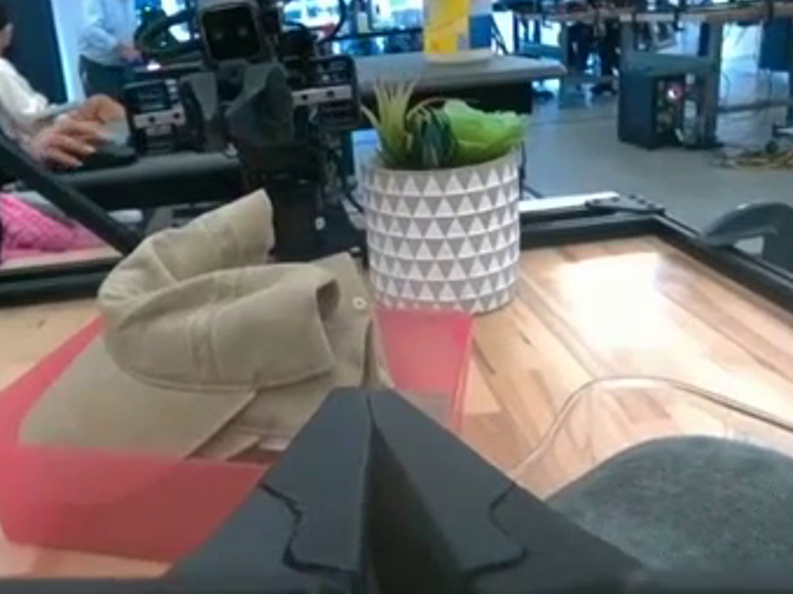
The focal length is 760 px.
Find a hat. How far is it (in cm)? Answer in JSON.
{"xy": [221, 356], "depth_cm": 36.1}
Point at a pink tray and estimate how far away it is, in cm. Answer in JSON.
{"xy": [80, 499], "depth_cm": 38.1}
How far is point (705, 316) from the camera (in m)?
0.59
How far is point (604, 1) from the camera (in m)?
4.78
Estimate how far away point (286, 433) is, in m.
0.37
